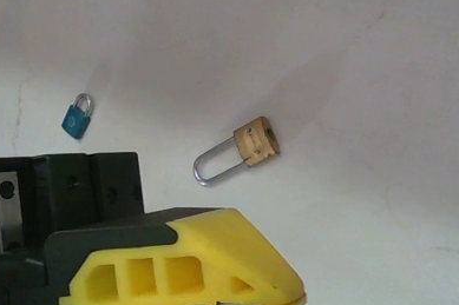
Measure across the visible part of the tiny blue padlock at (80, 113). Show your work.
Real size ≈ 4.2 cm
Opposite edges: (69, 135), (89, 96)
Size in pixels = √((89 − 69)² + (135 − 96)²) = 44 px
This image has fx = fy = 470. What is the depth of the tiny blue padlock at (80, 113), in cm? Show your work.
Distance from the camera = focal length × real size ÷ size in pixels = 470 × 4.2 ÷ 44 = 44.9 cm
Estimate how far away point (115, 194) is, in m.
0.18
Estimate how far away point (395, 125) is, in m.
0.29
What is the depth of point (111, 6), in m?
0.42
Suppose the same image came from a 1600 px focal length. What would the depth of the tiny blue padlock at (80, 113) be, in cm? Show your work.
Distance from the camera = focal length × real size ÷ size in pixels = 1600 × 4.2 ÷ 44 = 152.7 cm
